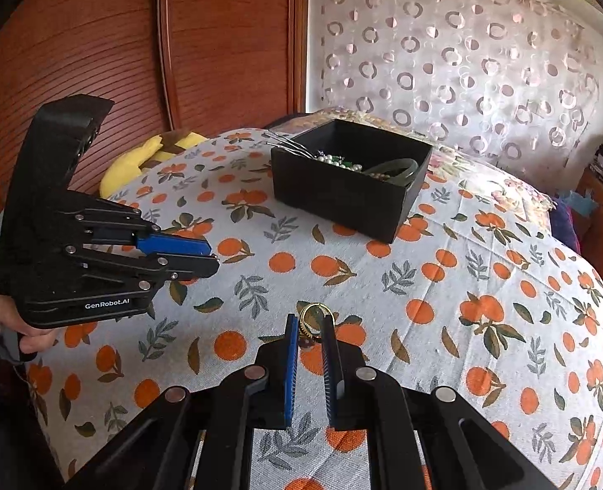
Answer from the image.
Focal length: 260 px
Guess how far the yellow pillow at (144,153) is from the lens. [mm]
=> 496 mm, roughly.
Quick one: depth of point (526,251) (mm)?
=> Looks like 205 mm.
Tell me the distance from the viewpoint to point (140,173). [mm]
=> Depth: 482 mm.
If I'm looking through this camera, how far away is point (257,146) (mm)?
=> That's 376 mm.
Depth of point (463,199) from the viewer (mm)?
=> Approximately 269 mm.
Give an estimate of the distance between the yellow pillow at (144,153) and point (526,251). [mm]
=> Around 718 mm.
